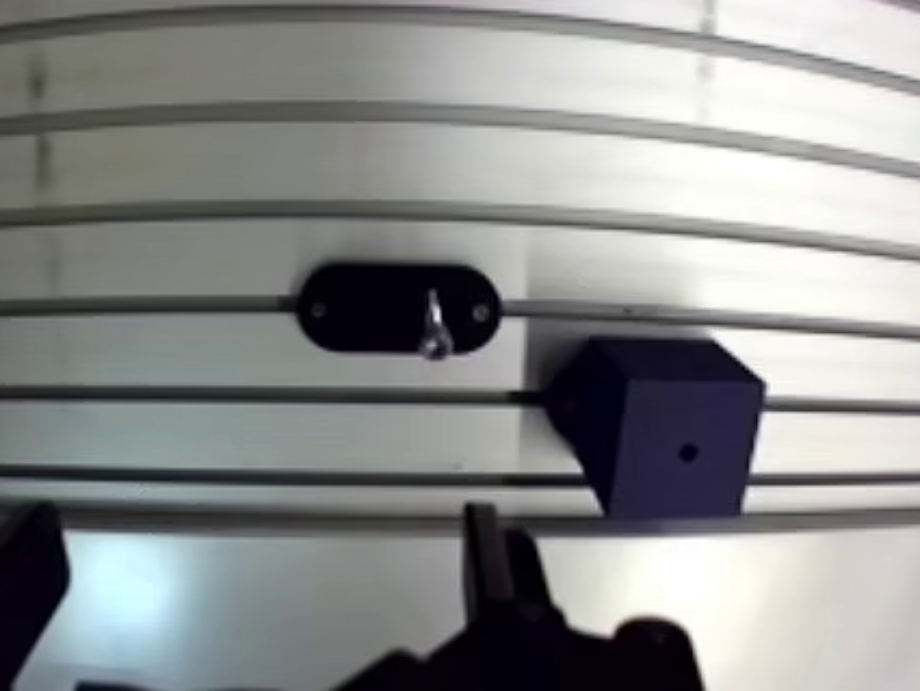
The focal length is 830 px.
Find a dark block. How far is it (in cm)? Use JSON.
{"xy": [654, 401], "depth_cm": 38.0}
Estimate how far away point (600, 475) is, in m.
0.41
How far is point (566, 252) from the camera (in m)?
0.42
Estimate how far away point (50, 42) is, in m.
0.36
